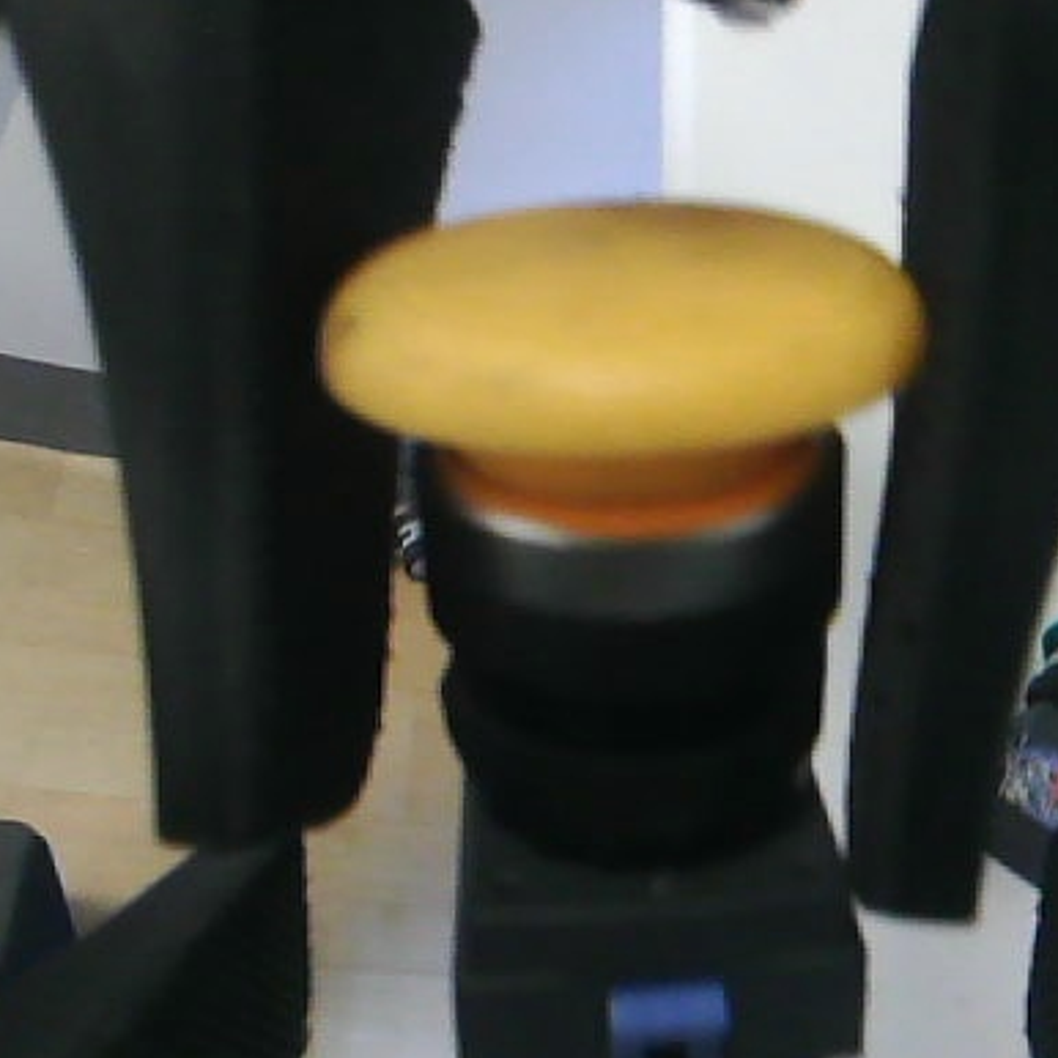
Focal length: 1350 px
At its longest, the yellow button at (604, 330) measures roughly 1.5 in.
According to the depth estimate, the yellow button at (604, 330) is 3.2 in from the camera.
